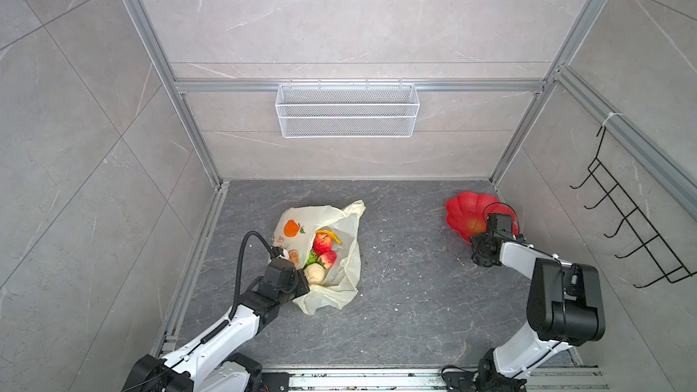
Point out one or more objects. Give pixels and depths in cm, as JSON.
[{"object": "white wire mesh basket", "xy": [303, 113], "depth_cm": 90.0}]
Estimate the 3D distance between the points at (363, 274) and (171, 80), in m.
0.857
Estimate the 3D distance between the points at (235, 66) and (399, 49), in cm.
50.1
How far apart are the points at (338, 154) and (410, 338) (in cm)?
70.1
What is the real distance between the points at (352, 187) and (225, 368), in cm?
77.7
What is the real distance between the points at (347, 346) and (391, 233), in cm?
41.4
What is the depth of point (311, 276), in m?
0.891
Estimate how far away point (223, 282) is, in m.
0.945
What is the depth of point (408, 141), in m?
1.122
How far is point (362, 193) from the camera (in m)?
1.188
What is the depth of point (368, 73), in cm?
91.8
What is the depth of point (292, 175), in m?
1.258
